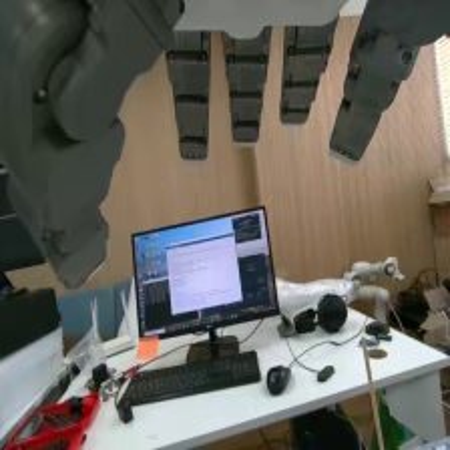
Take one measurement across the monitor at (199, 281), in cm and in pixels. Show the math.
Actual size ~ 52.3 cm
Opposite edges: (138, 290), (273, 271)
Size in pixels = sqrt((273 - 138)**2 + (290 - 271)**2) = 136 px
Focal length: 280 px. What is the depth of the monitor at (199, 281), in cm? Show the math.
Distance from the camera = focal length * actual size / size in pixels = 280 * 52.3 / 136 = 107.7 cm
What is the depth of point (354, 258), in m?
2.770
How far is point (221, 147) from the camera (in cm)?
280.5
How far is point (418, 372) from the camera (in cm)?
75.0
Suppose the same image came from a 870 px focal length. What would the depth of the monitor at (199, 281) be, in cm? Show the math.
Distance from the camera = focal length * actual size / size in pixels = 870 * 52.3 / 136 = 334.6 cm
